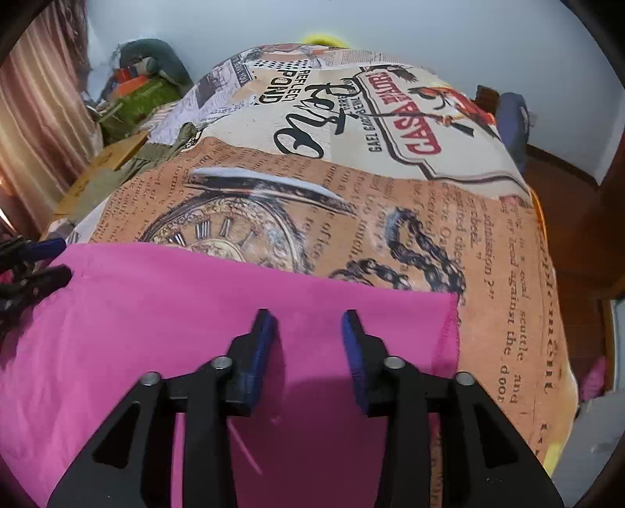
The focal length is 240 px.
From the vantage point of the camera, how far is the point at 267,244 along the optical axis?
0.15 metres

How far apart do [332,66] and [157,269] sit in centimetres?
48.4

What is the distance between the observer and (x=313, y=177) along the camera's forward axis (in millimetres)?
170

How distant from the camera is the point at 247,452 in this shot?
87mm

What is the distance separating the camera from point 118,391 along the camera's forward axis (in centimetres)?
9.3

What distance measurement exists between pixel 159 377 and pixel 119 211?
192 mm

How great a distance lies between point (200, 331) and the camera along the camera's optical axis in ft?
0.38

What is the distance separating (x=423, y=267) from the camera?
13.4cm

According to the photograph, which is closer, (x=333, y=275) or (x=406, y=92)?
(x=333, y=275)

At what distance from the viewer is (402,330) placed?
0.11m

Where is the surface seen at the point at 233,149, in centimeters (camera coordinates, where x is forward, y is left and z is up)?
(20.5, 6.9, 10.4)

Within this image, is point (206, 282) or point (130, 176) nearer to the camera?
point (206, 282)

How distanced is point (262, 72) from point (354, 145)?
0.35m

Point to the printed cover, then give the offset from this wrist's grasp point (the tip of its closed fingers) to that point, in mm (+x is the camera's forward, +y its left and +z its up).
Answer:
[352,203], offset (32, -31, 75)

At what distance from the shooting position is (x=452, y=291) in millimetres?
122

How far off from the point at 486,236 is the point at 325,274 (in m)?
0.12

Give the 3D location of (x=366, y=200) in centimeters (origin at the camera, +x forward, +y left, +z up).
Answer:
(16.2, -4.3, 4.1)

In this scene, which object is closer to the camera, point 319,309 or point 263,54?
point 319,309
